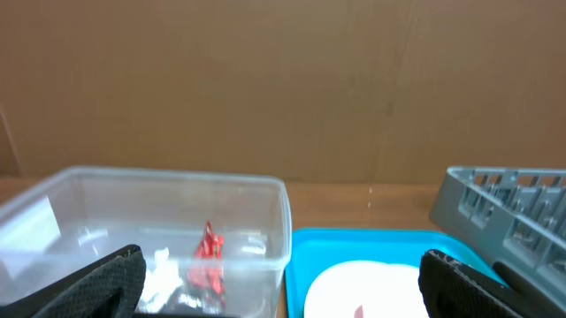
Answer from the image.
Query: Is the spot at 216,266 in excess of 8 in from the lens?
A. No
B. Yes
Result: B.
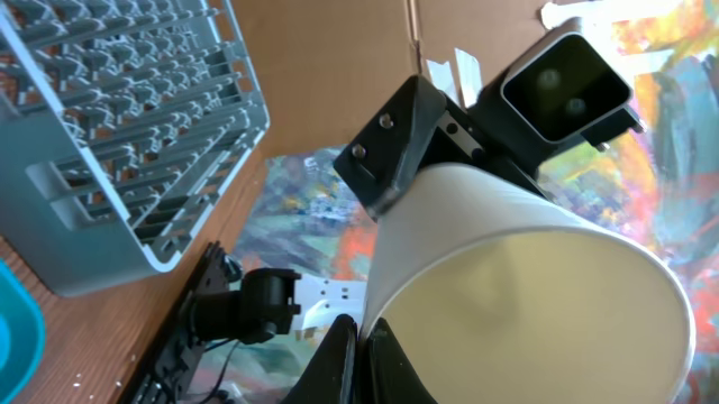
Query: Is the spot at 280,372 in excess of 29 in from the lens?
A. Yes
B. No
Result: A.
